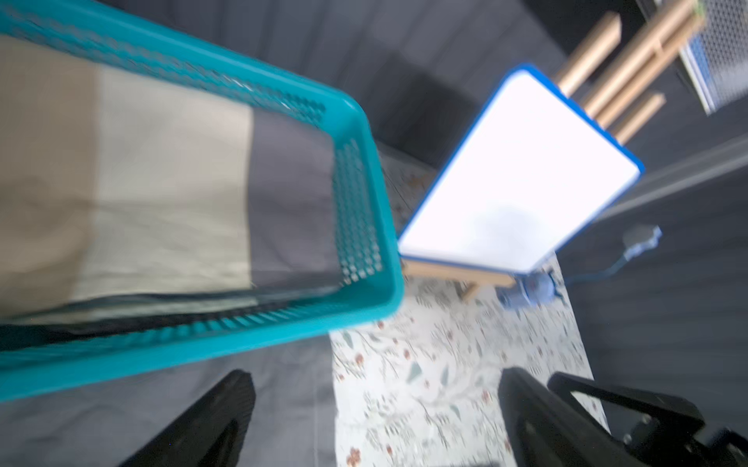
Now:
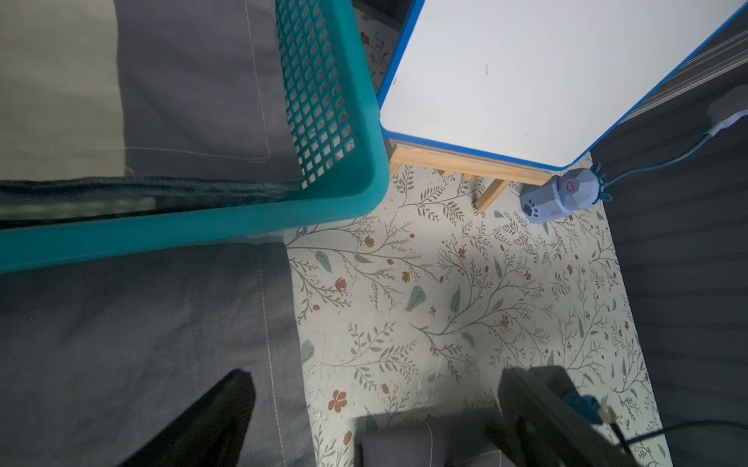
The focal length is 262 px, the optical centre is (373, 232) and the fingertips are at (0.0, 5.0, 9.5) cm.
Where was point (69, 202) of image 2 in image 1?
[217, 303]
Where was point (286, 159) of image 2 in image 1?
[334, 268]
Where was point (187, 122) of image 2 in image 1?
[281, 250]
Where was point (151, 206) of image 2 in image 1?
[255, 304]
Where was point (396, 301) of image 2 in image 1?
[399, 374]
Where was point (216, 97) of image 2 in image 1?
[297, 232]
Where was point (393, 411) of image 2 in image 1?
out of view
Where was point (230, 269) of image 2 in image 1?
[296, 347]
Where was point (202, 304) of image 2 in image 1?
[277, 372]
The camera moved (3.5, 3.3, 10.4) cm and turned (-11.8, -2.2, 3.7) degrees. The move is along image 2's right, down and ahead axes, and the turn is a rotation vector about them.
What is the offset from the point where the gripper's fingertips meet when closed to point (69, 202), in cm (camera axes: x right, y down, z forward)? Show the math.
Match in image 1: (217, 303)
Lens distortion: small
With the camera's turn undone = (217, 303) rotated by (11.8, 2.2, -3.7) degrees = (239, 255)
Disparity in x = 239 − 69 = 170 px
Pixels from centre = 239 − 373 = -134 px
Depth = (focal length × move right − pixels from centre × move ahead) ÷ disparity = (262 × 3.5 − (-134) × 10.4) ÷ 170 = (917 − (-1393.6)) ÷ 170 = 2310.6 ÷ 170 = 13.6 cm
Right of the camera ≈ -15.9 cm
Down from the camera ≈ -1.4 cm
Offset = (right, down, depth) − fingertips = (-15.9, -1.4, 13.6) − (0.0, 5.0, 9.5) = (-15.9, -6.4, 4.1) cm
Is that point where the fingertips would close? no
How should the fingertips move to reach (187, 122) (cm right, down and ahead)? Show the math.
Match in image 1: (281, 250)
Lens distortion: small
With the camera's turn undone = (281, 250) rotated by (11.8, 2.2, -3.7) degrees = (291, 202)
Disparity in x = 291 − 187 = 104 px
Pixels from centre = 291 − 373 = -82 px
Depth = (focal length × move right − pixels from centre × move ahead) ÷ disparity = (262 × 3.5 − (-82) × 10.4) ÷ 104 = (917 − (-852.8)) ÷ 104 = 1769.8 ÷ 104 = 17.0 cm
Right of the camera ≈ -12.1 cm
Down from the camera ≈ -6.7 cm
Offset = (right, down, depth) − fingertips = (-12.1, -6.7, 17.0) − (0.0, 5.0, 9.5) = (-12.1, -11.7, 7.5) cm
Is that point where the fingertips would close? no
